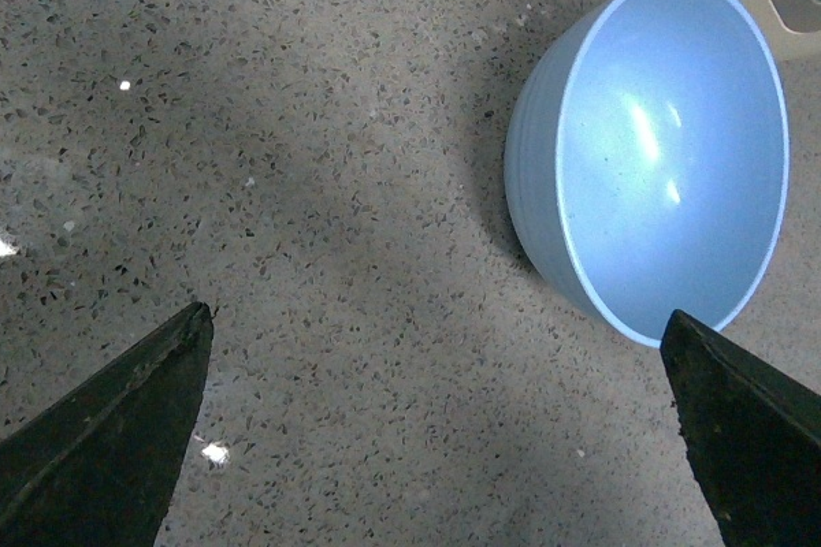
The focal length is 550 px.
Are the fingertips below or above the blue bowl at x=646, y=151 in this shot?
below
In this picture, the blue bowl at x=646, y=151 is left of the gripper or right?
right
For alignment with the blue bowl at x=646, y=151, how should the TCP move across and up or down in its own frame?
right: 11.3 centimeters, down: 2.9 centimeters
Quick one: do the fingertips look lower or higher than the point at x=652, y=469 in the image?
higher
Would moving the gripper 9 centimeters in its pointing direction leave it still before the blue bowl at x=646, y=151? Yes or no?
yes
